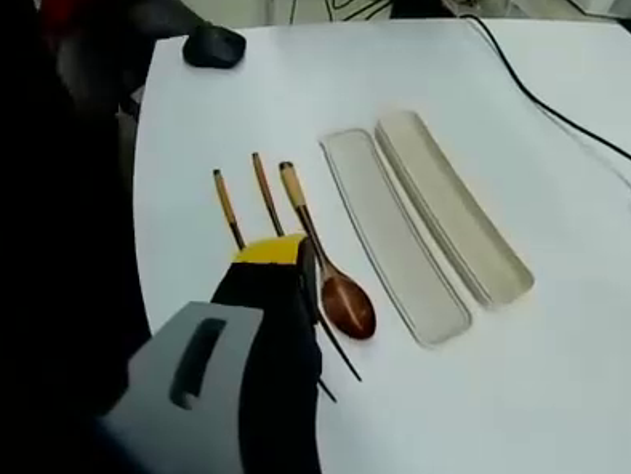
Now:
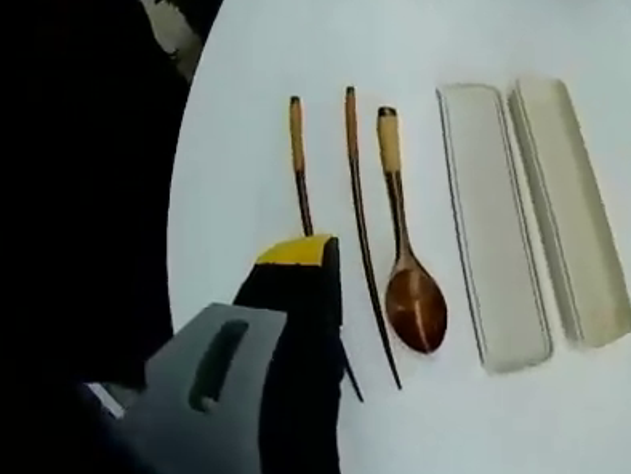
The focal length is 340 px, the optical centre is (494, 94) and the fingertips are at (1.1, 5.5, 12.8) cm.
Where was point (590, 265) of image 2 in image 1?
[477, 243]
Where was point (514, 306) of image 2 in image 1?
[427, 290]
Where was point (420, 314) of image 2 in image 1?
[352, 310]
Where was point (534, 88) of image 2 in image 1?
[393, 124]
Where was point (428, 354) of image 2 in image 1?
[368, 340]
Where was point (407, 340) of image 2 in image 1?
[348, 332]
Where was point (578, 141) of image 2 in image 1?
[439, 155]
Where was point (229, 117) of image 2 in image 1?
[169, 195]
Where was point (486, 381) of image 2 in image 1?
[423, 354]
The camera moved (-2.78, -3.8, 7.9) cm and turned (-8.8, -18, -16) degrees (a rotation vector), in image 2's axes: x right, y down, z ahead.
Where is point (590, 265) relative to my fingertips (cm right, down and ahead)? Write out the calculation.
Match in image 1: (477, 243)
Lens distortion: too large to triangulate
Depth ≈ 23.9 cm
Right of the camera ≈ 7.6 cm
Down from the camera ≈ 13.6 cm
From the fingertips = (right, down, depth) − fingertips = (7.6, 13.6, 23.9) − (1.1, 5.5, 12.8) = (6.5, 8.1, 11.1) cm
Between the fingers? no
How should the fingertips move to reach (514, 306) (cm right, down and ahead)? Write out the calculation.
Match in image 1: (427, 290)
Lens distortion: too large to triangulate
Depth ≈ 21.7 cm
Right of the camera ≈ 1.5 cm
Down from the camera ≈ 15.8 cm
From the fingertips = (right, down, depth) − fingertips = (1.5, 15.8, 21.7) − (1.1, 5.5, 12.8) = (0.4, 10.3, 8.9) cm
Between the fingers? no
